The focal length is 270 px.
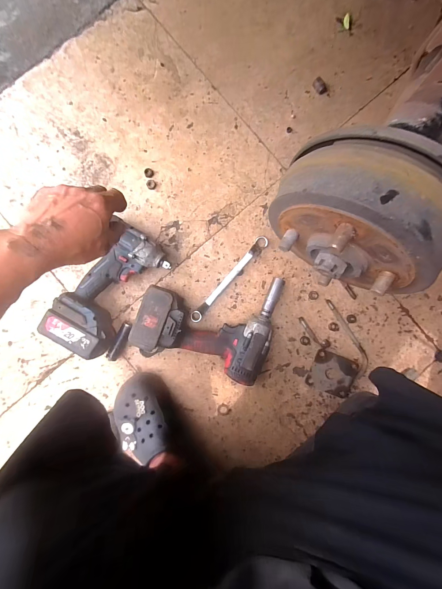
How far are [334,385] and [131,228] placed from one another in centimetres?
49.8

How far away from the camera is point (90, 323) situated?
1.532 ft

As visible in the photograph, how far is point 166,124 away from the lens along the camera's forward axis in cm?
55.1

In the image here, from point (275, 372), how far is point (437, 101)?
45.9 centimetres

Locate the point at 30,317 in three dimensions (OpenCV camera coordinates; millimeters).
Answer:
(-375, 46, 531)

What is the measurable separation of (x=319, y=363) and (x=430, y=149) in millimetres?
435

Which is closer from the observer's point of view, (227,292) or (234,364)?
(234,364)

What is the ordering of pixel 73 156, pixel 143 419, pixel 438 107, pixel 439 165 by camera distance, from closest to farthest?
pixel 439 165
pixel 438 107
pixel 143 419
pixel 73 156

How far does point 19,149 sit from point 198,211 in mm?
371

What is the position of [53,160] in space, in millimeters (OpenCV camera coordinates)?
(-334, -269, 540)

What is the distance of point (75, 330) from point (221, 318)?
26.6cm

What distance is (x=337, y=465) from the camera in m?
0.30

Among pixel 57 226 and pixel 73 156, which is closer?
pixel 57 226

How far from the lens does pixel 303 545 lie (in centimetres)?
22.1

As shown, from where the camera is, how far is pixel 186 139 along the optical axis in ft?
1.81

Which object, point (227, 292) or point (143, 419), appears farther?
point (227, 292)

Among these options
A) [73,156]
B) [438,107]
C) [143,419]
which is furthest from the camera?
[73,156]

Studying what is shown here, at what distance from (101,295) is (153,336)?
157 millimetres

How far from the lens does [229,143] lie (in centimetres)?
55.5

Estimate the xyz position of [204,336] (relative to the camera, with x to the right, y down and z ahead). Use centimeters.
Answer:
(-3.1, 7.7, 50.0)

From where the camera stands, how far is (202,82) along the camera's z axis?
21.81 inches

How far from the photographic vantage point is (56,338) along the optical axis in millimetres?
459

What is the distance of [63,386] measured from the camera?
1.747 ft
